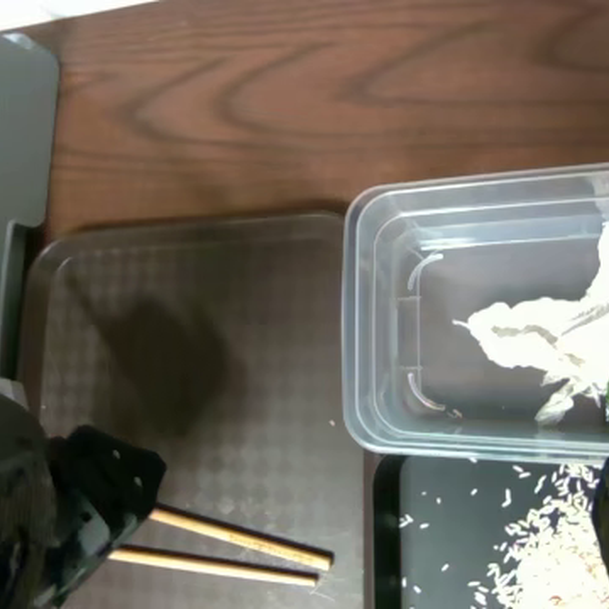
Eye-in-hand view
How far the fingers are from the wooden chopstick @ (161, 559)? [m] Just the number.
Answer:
0.352
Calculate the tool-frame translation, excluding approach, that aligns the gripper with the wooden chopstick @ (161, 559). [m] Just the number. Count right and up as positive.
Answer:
-0.113, -0.260
